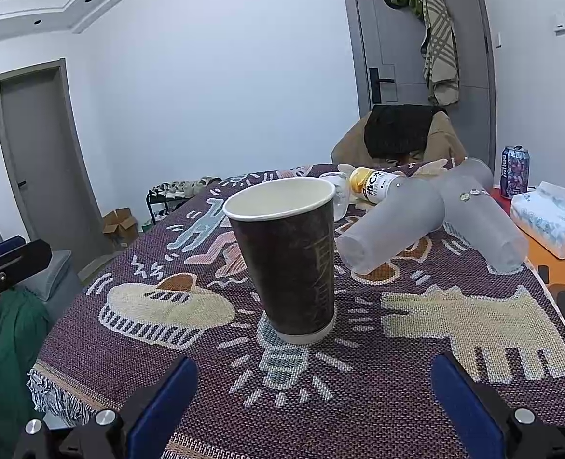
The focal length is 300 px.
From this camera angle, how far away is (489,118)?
1453mm

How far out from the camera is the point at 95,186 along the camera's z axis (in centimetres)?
257.7

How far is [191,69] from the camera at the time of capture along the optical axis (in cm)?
188.4

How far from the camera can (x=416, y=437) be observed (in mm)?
150

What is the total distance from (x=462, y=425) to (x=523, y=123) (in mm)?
1687

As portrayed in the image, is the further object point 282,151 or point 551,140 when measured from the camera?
point 282,151

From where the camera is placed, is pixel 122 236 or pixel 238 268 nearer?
pixel 238 268

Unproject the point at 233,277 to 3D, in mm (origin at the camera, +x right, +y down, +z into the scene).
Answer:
(-66, 63, 387)

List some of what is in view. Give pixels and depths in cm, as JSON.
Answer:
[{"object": "can", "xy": [515, 171], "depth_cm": 45.5}, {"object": "chair", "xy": [403, 136], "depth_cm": 102.0}, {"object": "tissue pack", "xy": [552, 225], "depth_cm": 29.3}]

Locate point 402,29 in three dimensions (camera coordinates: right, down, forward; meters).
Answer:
(0.672, -1.260, 1.402)

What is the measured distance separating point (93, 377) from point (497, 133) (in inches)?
83.68

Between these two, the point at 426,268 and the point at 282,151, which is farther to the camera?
the point at 282,151

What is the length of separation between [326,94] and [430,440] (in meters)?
1.903

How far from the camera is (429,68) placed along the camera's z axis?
1.389 metres

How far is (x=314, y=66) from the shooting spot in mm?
1684

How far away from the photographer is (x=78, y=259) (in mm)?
2401

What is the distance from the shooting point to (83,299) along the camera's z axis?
15.19 inches

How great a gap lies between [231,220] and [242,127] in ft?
6.341
